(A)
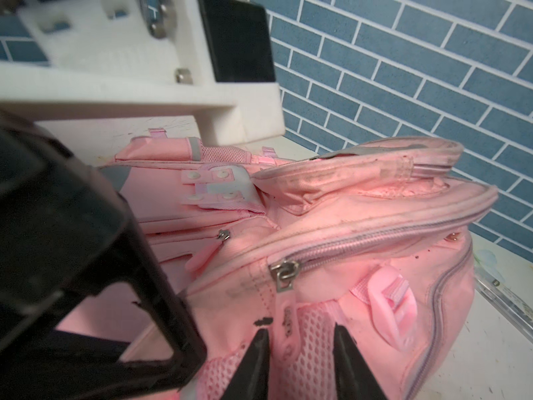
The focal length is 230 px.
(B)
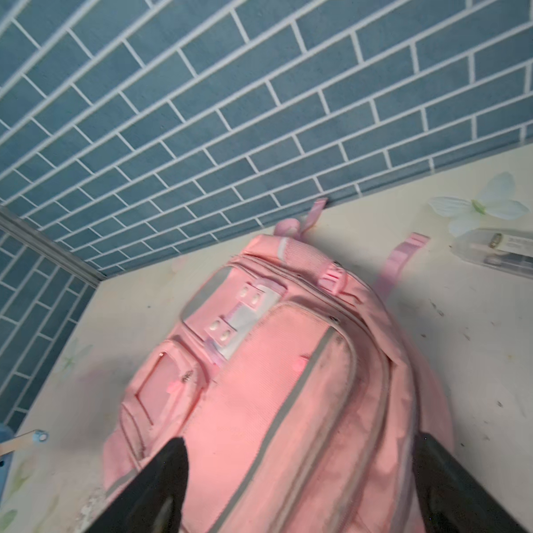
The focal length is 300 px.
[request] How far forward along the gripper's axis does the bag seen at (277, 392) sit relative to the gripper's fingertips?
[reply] Around 6.0 in to go.
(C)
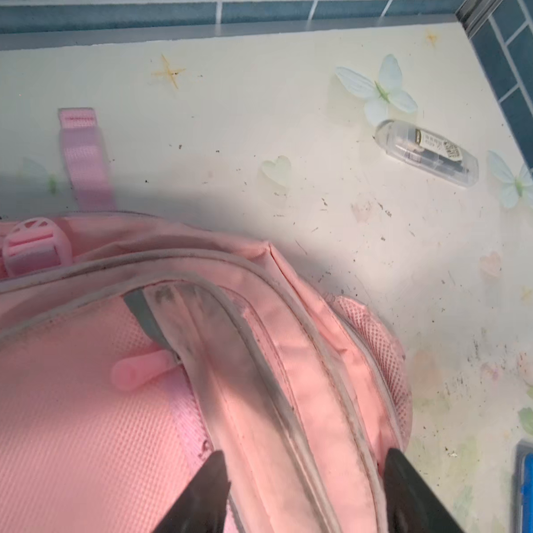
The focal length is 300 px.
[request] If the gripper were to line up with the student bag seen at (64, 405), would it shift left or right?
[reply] Left, judging by the image.
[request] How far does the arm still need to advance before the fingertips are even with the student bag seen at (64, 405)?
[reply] Approximately 1.9 in.
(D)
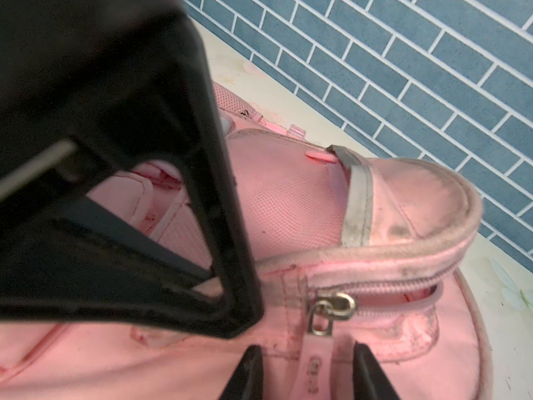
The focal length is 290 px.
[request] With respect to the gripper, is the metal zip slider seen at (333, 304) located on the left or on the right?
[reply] Right, no doubt.
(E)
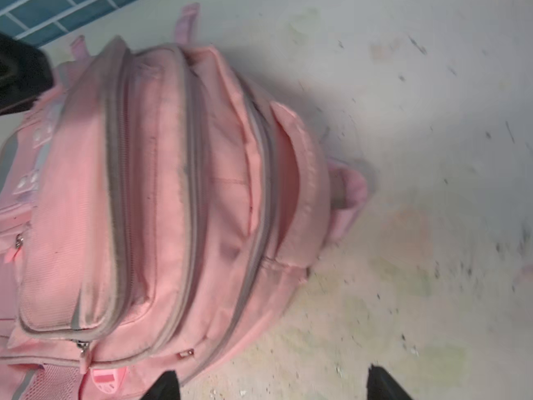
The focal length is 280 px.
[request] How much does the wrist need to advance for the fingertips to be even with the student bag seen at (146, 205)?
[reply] Around 5.1 in to go.
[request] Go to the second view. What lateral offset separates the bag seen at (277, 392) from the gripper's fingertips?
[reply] Best guess: 0.6 in left.
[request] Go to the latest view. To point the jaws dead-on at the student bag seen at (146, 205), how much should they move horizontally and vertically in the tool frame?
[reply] 3.5 in left and 0.2 in up to line up with the student bag seen at (146, 205).
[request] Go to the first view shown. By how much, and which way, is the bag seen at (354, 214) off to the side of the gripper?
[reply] About 1.2 in right, I think.
